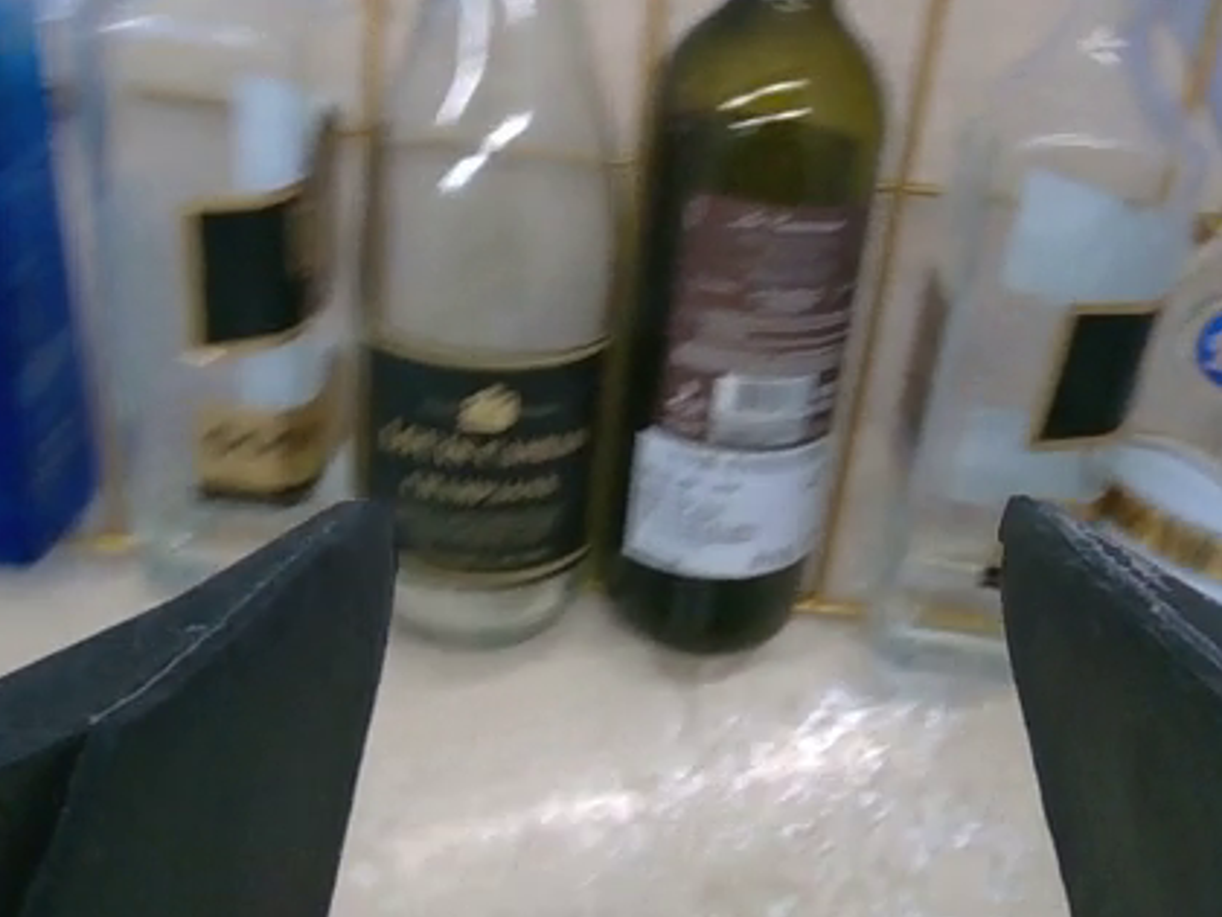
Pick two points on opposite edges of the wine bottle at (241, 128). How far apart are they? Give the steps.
Actual size ≈ 6.1 cm
Opposite edges: (106, 135), (327, 125)
Size in the image = sqrt((327 - 106)^2 + (135 - 125)^2) = 221 px
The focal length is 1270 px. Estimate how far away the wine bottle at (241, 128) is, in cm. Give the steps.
Depth = focal length * actual size / size in the image = 1270 * 6.1 / 221 = 35.1 cm
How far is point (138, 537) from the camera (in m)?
0.435
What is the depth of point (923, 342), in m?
0.412
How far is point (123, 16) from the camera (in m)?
0.350
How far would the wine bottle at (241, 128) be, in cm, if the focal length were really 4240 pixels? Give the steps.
Depth = focal length * actual size / size in the image = 4240 * 6.1 / 221 = 117.0 cm
